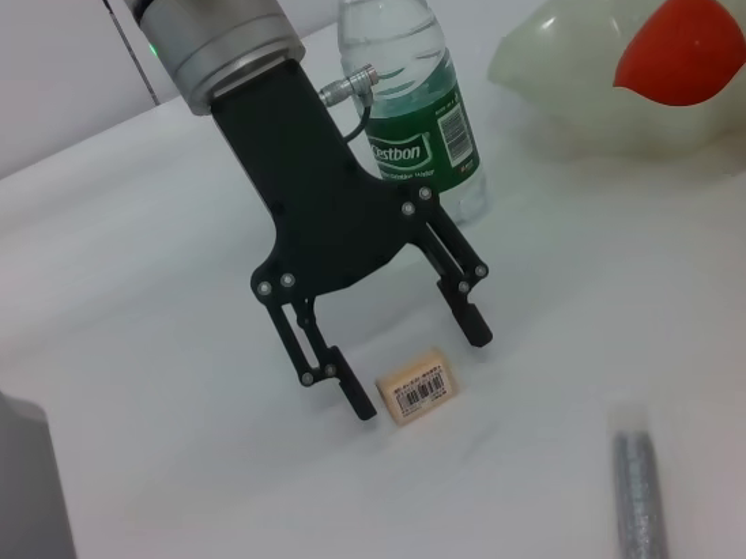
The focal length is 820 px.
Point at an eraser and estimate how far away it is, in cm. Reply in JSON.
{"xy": [414, 382], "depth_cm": 36.1}
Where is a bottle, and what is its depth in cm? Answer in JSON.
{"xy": [402, 82], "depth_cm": 44.3}
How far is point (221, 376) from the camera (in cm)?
44.0
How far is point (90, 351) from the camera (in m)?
0.501
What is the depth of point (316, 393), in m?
0.405
